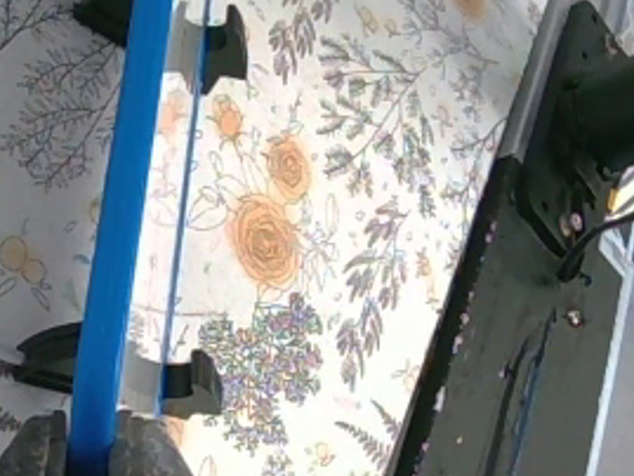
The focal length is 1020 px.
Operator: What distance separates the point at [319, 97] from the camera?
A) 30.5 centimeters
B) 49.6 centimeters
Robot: B
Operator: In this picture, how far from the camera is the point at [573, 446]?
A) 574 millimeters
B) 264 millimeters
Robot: A
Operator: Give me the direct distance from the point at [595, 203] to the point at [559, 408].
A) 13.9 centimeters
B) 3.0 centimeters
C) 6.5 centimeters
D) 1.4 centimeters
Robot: A
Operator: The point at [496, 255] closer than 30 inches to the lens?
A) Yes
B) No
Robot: A
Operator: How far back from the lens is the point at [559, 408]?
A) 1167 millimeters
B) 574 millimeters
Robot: B
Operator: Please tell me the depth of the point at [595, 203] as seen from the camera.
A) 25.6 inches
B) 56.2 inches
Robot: A
